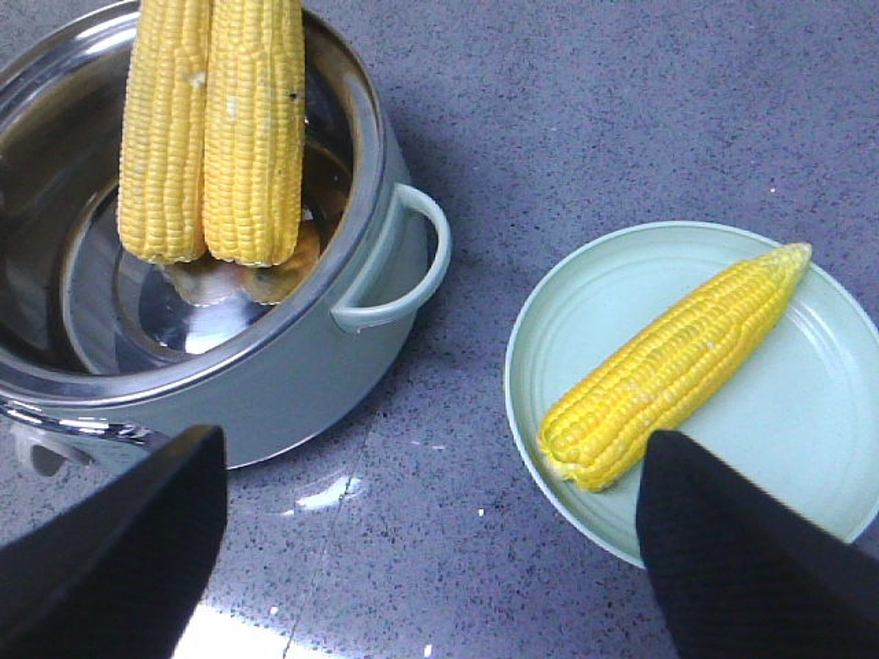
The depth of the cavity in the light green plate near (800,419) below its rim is 1.9 cm.
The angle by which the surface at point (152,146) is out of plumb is 53 degrees.
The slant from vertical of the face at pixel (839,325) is 63 degrees.
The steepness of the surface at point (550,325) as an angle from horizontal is 26 degrees.
